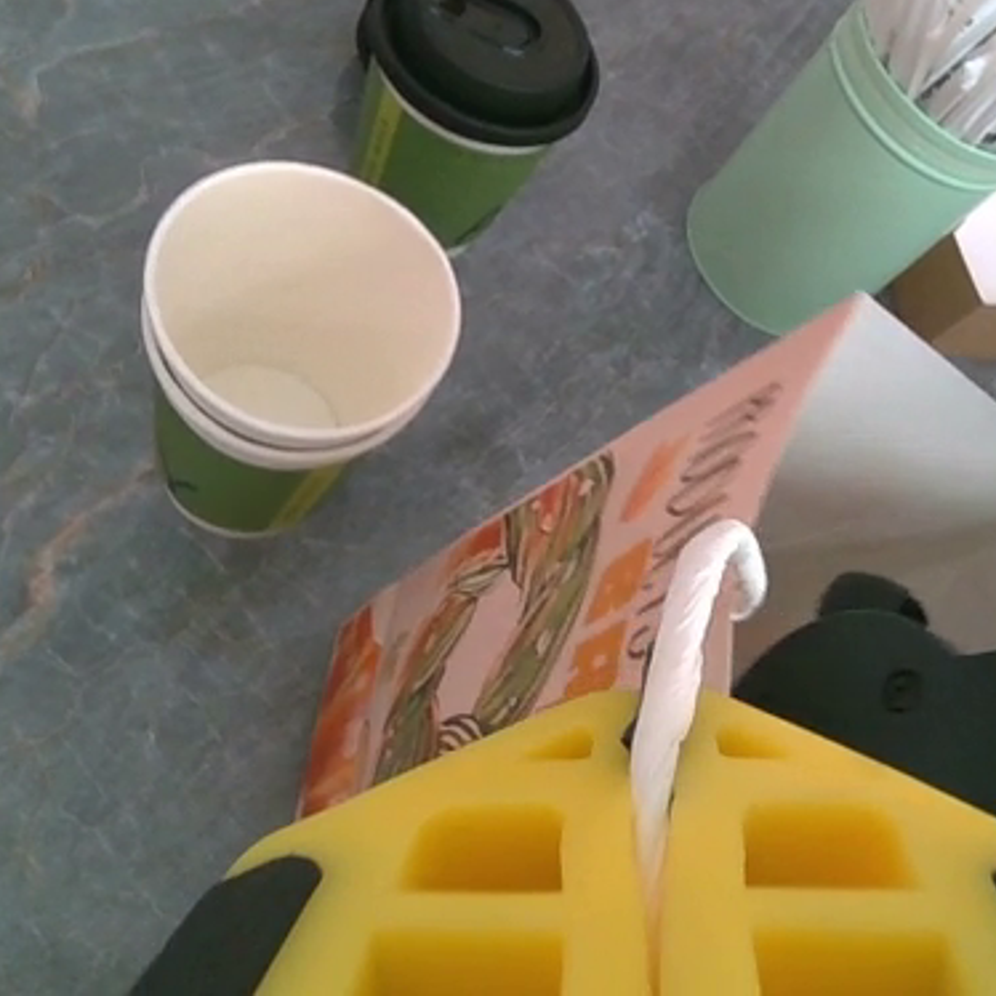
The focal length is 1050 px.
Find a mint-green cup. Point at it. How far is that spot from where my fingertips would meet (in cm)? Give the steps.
Where the fingertips would meet: at (652, 747), depth ~ 9.4 cm
Mint-green cup: at (845, 185), depth ~ 46.0 cm
Ahead = object depth - fingertip depth = 46.0 - 9.4 = 36.6 cm
Right of the fingertips ~ 8.9 cm
Down from the fingertips ~ -11.1 cm
Straight-line distance = sqrt(ahead**2 + right**2 + down**2) = sqrt(36.6**2 + 8.9**2 + (-11.1)**2) = 39.3 cm
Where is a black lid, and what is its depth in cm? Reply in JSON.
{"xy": [478, 38], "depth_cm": 38.5}
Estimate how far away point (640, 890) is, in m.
0.06
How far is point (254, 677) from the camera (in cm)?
36.0
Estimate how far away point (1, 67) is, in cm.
42.5
